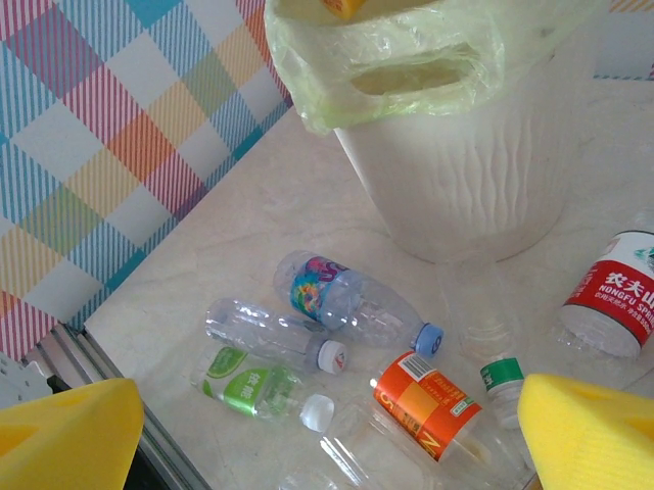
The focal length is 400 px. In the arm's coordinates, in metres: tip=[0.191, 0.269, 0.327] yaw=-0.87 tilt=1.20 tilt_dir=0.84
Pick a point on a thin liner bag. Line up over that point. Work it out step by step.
Thin liner bag: at (388, 61)
Spot straight below the gripper: below the image
Error right in the image: about 0.031 m
Error up in the image: about 0.211 m
Image right, in the arm's axes = (cos(yaw), sin(yaw)) = (cos(-0.87), sin(-0.87)) = (0.645, -0.764)
Image up, in the arm's axes = (-sin(yaw), cos(yaw)) = (0.764, 0.645)
Move = error right * image right + error up * image up = 0.031 * (0.645, -0.764) + 0.211 * (0.764, 0.645) = (0.181, 0.112) m
New position = tip + move = (0.191, 0.269) + (0.181, 0.112) = (0.372, 0.381) m
Length of the move = sqrt(0.181^2 + 0.112^2) = 0.213 m
Already lined up (within 0.02 m)? 0.213 >= 0.02, so no
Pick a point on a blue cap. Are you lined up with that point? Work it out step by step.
Blue cap: at (427, 340)
Spot straight below the gripper: below the image
Error right in the image: about 0.003 m
Error up in the image: about 0.145 m
Image right, in the arm's axes = (cos(yaw), sin(yaw)) = (cos(-0.87), sin(-0.87)) = (0.645, -0.764)
Image up, in the arm's axes = (-sin(yaw), cos(yaw)) = (0.764, 0.645)
Move = error right * image right + error up * image up = 0.003 * (0.645, -0.764) + 0.145 * (0.764, 0.645) = (0.113, 0.091) m
New position = tip + move = (0.191, 0.269) + (0.113, 0.091) = (0.304, 0.360) m
Length of the move = sqrt(0.113^2 + 0.091^2) = 0.145 m
Lined up (within 0.02 m)? 0.145 >= 0.02, so no
